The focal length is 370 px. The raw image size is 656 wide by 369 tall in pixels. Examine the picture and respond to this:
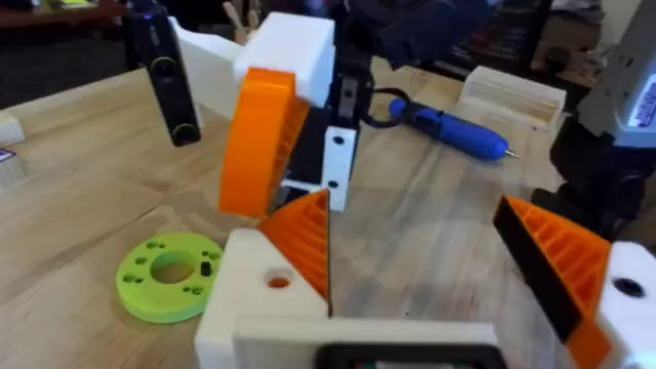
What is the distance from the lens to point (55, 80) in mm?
2311

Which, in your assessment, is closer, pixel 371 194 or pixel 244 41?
pixel 371 194

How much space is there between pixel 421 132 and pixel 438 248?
277 millimetres

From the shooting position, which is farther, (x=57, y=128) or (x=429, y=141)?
(x=429, y=141)

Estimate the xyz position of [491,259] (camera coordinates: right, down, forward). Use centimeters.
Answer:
(18.1, 7.8, 40.6)

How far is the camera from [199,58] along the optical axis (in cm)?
27.9

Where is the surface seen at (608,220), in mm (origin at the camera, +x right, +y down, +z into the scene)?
(292, 34, 384)

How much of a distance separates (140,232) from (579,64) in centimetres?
196.2

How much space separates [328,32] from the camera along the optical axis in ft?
0.538

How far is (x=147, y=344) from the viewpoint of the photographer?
0.280 meters

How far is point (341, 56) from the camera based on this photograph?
0.221 meters

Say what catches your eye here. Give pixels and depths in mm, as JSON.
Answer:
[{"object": "white triangular plastic holder", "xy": [246, 297], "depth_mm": 108}]

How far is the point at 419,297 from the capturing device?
0.351 m

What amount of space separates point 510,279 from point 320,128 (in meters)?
0.279

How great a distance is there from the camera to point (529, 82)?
0.766 metres

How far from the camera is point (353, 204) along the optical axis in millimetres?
449

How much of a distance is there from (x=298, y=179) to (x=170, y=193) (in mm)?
218

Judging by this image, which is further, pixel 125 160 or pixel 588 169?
pixel 125 160
